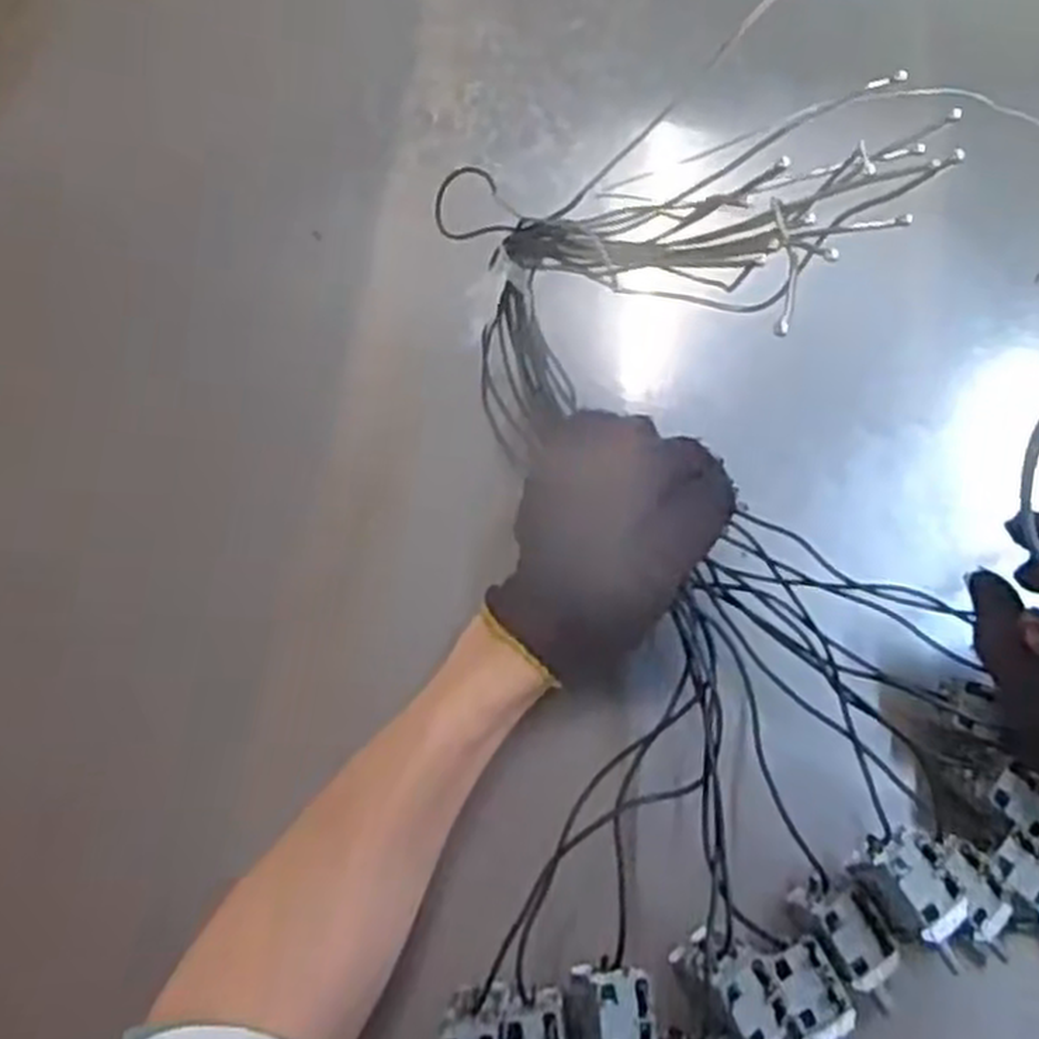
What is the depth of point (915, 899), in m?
0.402
